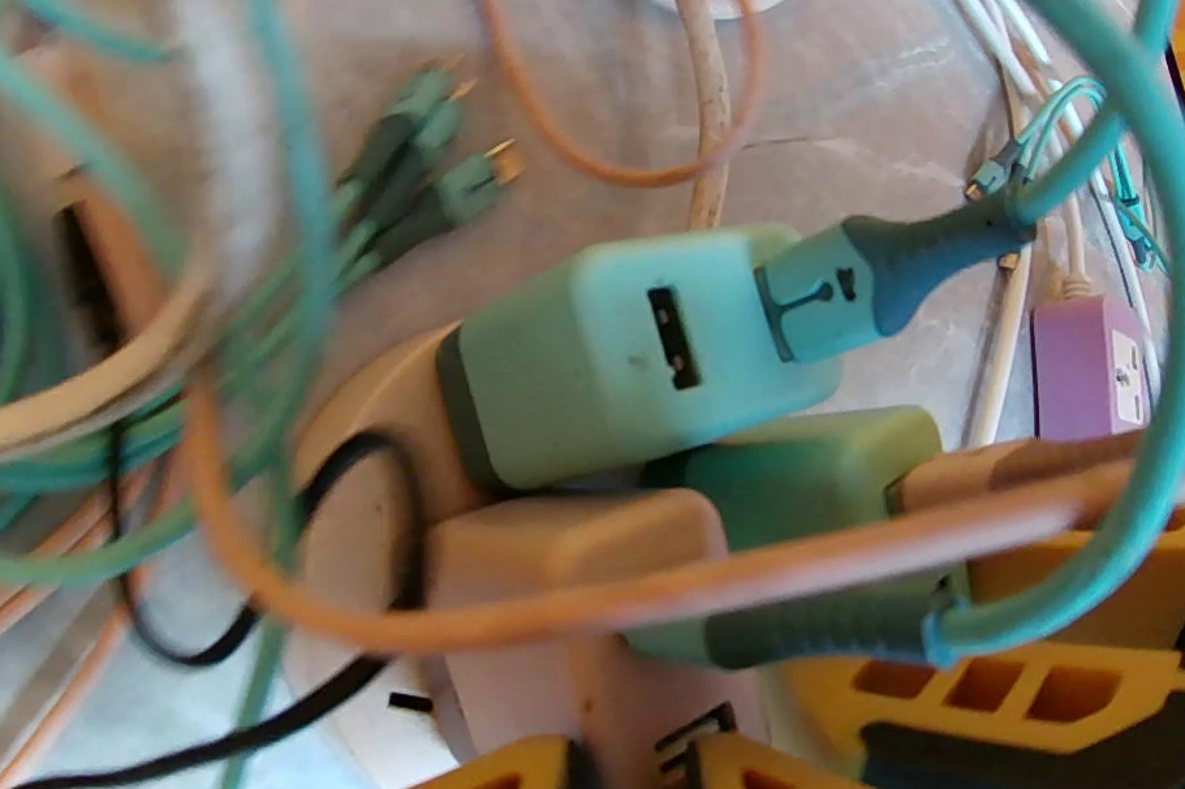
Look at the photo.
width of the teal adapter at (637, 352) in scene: 25 mm
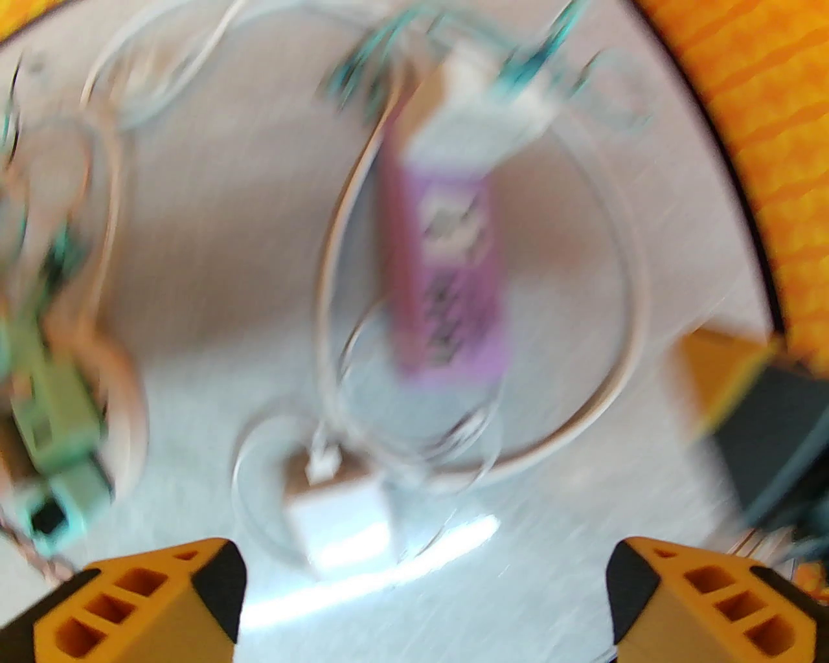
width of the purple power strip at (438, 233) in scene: 58 mm
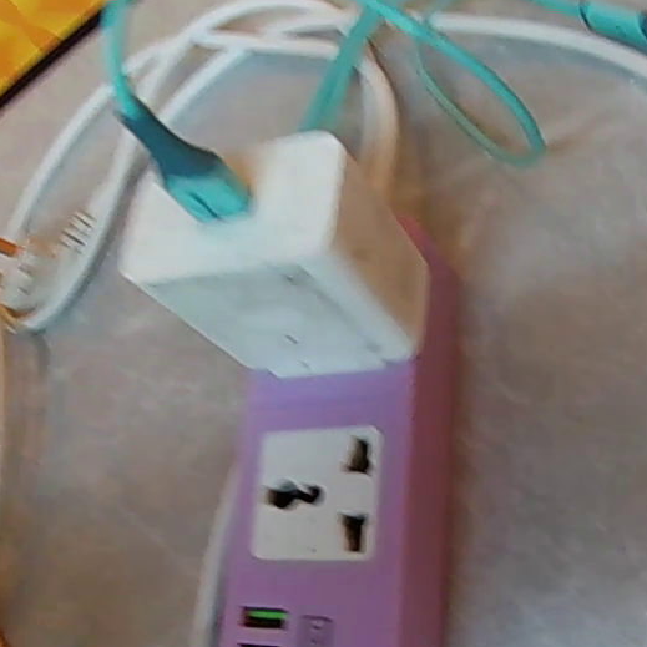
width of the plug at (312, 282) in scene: 59 mm
